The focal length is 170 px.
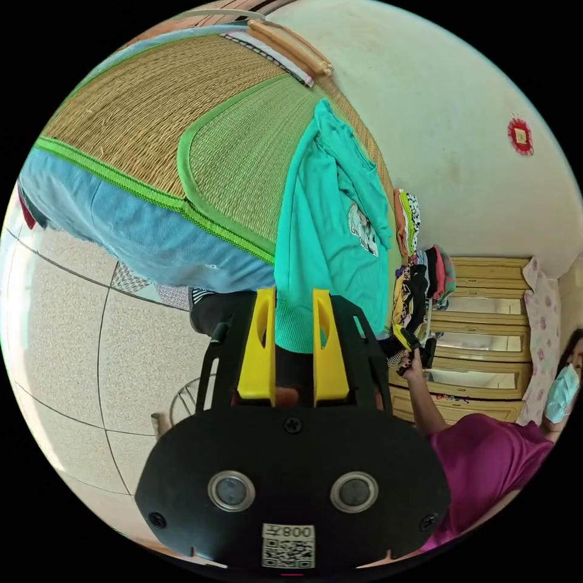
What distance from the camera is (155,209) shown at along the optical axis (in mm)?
127

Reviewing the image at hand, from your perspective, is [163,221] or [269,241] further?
[269,241]

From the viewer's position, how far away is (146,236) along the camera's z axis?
0.14 metres

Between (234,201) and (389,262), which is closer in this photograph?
(234,201)

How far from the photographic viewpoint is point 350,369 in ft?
0.23

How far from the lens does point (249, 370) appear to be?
0.226 ft

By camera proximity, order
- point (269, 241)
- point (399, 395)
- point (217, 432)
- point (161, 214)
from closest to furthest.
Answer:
point (217, 432) → point (161, 214) → point (269, 241) → point (399, 395)

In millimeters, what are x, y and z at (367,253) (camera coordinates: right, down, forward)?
(234, -137, 505)

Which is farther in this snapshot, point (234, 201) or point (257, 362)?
point (234, 201)

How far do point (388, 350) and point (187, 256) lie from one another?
41.49 inches

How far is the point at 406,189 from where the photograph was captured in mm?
947

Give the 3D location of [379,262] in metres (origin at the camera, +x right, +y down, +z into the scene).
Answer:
(0.331, -0.132, 0.598)

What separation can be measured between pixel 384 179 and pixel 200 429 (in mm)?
1188

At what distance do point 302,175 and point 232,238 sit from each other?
0.624ft

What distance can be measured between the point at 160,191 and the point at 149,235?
54 mm

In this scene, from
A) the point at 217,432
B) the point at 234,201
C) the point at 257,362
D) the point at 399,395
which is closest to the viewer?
the point at 217,432

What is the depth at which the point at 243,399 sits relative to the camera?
0.199ft

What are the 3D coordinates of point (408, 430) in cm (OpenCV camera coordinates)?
(4.2, 4.9, 4.2)

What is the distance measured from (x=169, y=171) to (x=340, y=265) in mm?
343

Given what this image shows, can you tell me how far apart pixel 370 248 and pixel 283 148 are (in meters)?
0.42

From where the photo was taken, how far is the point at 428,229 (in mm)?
1244

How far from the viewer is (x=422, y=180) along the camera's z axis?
818 mm

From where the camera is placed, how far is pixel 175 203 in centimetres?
13.2
